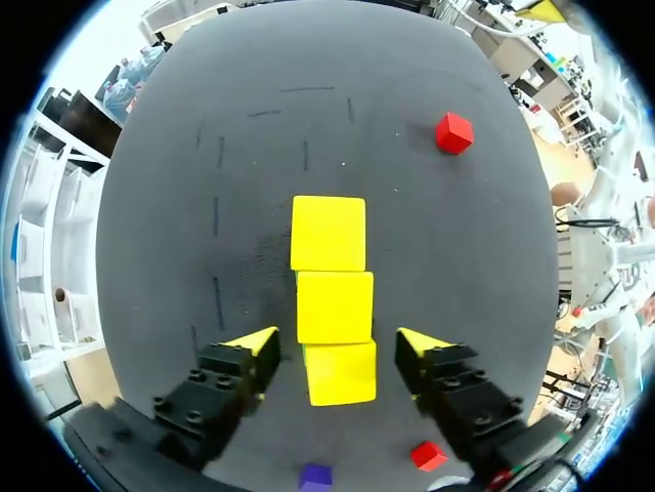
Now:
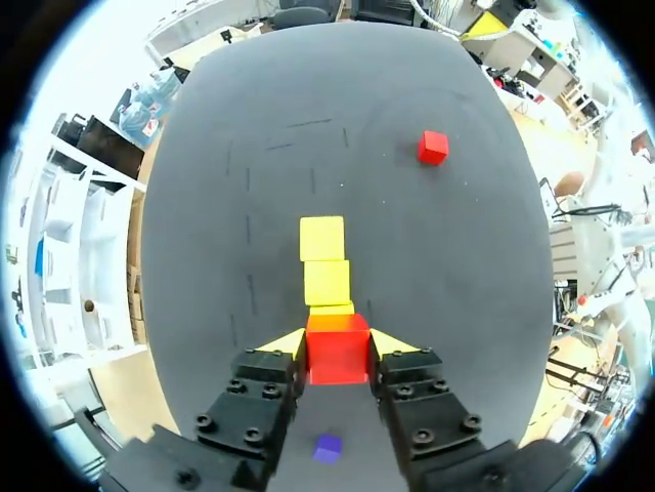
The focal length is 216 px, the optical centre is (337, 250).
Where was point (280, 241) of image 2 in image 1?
[259, 231]
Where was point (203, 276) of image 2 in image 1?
[160, 273]
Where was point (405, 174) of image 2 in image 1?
[421, 159]
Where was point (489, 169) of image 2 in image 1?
[506, 166]
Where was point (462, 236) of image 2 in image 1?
[481, 238]
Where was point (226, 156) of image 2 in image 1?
[201, 124]
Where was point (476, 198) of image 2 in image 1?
[494, 196]
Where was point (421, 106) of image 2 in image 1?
[435, 89]
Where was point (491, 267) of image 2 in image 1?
[508, 274]
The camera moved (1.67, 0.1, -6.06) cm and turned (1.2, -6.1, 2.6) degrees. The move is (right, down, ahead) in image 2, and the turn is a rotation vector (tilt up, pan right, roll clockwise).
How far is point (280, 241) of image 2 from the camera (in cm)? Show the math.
In image 1: (259, 231)
Lens distortion: small
With the camera's turn undone = (259, 231) rotated by (-1.2, 6.1, -2.6) degrees = (284, 239)
Shift in x = 284 - 280 = 4 px, too small to triangulate
Depth by eye: about 24.0 cm
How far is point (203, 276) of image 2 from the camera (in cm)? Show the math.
In image 1: (160, 273)
Lens distortion: too large to triangulate
Depth by eye: about 23.7 cm
